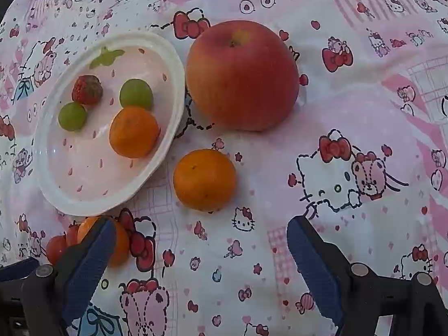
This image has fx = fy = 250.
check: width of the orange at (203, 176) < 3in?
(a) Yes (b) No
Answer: a
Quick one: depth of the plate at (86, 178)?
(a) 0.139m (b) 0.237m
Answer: b
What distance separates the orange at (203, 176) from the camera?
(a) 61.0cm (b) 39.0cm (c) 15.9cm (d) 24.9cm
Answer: c
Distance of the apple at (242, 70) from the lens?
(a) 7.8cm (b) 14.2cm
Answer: b
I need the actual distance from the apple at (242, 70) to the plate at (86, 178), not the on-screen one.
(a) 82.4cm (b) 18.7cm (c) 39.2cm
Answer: b
